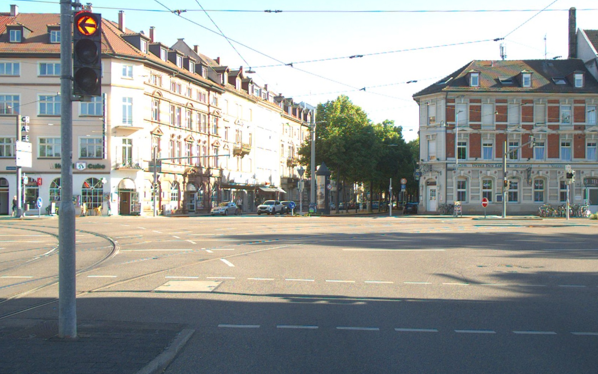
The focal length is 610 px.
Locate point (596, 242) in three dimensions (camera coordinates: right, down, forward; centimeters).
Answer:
(967, 173, 1945)

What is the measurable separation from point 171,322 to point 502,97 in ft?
182

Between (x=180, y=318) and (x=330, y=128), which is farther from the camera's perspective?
(x=330, y=128)

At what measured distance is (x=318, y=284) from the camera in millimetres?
10229

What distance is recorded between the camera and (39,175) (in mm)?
57864

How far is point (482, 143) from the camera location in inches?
2262

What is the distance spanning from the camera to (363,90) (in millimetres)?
23661

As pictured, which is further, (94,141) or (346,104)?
(346,104)

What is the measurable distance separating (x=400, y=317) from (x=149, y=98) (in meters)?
56.5

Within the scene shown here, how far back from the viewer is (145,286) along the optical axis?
9649 millimetres

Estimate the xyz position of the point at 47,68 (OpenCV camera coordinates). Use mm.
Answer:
(-23699, -10623, 58131)

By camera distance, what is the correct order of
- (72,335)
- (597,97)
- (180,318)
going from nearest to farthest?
(72,335)
(180,318)
(597,97)

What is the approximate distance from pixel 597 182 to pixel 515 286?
53.3 meters

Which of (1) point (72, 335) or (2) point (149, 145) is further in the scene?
(2) point (149, 145)

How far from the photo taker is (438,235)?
873 inches

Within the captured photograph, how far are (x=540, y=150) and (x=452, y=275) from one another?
53.8 m

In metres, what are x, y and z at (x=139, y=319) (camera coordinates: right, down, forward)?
(-1.88, 1.49, 7.23)

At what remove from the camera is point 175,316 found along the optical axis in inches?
293

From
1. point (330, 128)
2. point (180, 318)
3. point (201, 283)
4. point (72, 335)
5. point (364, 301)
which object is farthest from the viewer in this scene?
point (330, 128)

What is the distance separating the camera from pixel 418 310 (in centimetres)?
807

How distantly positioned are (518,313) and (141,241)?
13.7 meters

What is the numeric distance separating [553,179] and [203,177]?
3841cm

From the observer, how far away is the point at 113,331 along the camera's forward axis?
6.65 metres
